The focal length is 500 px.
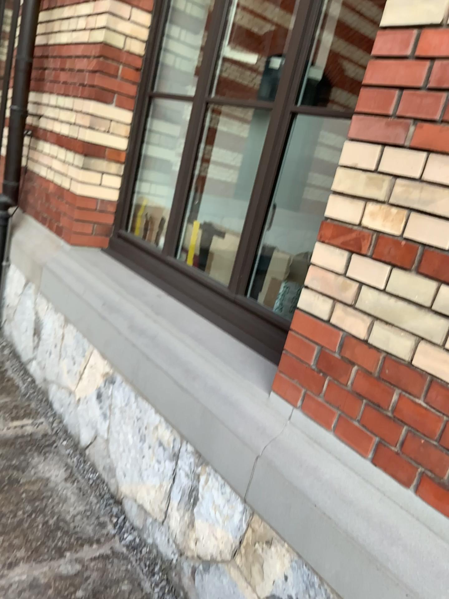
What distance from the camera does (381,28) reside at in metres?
1.33

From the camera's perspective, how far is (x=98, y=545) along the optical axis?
189 centimetres

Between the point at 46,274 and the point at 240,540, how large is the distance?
6.19 ft

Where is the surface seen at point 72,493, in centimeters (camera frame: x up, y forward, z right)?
(-85, 213, -64)

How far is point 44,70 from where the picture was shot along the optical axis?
9.96ft

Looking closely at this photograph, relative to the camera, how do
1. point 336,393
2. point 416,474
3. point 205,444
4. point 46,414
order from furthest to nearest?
point 46,414 → point 205,444 → point 336,393 → point 416,474

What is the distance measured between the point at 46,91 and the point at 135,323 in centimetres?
176

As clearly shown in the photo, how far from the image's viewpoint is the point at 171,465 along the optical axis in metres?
1.84

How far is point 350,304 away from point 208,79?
1.47m

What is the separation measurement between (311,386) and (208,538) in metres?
0.66

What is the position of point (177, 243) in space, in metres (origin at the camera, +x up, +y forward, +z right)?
(0.25, 2.56, -0.24)

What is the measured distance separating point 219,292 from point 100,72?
1429 mm

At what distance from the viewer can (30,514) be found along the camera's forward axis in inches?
77.7

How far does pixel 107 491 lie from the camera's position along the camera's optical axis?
2.18 metres

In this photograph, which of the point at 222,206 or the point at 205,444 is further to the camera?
the point at 222,206

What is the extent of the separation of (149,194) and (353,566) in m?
2.37

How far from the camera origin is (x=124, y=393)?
2098 millimetres

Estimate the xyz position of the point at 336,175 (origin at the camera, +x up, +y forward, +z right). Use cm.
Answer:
(33, 140, 32)

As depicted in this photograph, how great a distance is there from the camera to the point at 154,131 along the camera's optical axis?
2.91 meters

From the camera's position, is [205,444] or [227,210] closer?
[205,444]

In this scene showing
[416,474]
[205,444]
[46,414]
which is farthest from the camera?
[46,414]

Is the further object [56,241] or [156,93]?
[56,241]

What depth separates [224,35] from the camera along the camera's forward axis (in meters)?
2.42
